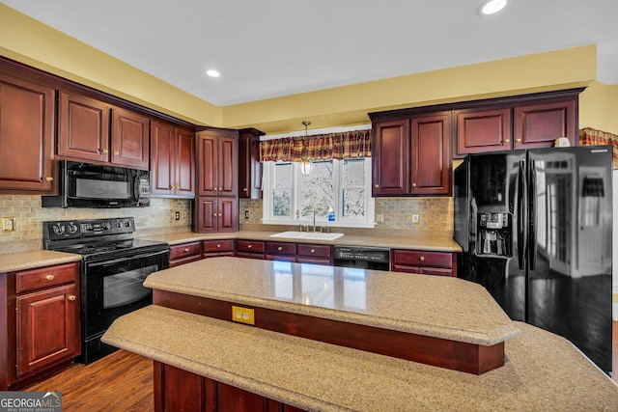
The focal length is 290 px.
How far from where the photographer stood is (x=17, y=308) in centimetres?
191

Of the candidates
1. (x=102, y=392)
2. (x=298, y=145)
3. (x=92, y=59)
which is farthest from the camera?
(x=298, y=145)

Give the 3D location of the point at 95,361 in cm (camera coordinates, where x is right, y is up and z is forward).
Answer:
(-172, -125, 231)

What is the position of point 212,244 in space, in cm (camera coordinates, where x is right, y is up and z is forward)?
(-117, -47, 351)

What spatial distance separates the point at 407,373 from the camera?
874 millimetres

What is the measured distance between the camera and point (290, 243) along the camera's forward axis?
3.28 m

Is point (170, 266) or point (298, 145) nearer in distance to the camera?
point (170, 266)

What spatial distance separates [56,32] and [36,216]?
1505 mm

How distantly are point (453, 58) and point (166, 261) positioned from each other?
3330mm

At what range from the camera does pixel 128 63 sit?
105 inches

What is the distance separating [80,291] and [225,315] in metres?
1.72

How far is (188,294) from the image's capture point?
1332 millimetres

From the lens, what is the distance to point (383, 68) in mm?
2760

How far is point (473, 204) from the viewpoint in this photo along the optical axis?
7.81ft

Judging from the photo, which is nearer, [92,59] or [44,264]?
[44,264]

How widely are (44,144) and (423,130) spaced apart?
3389 mm

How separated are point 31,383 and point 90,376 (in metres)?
0.37

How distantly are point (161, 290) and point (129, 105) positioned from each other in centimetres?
236

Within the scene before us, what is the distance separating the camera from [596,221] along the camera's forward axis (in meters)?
2.04

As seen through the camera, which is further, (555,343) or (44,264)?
(44,264)

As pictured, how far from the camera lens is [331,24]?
82.6 inches

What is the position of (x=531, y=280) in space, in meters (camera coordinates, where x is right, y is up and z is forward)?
(1.68, -0.56, 2.17)

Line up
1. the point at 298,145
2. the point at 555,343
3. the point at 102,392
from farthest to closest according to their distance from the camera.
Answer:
1. the point at 298,145
2. the point at 102,392
3. the point at 555,343
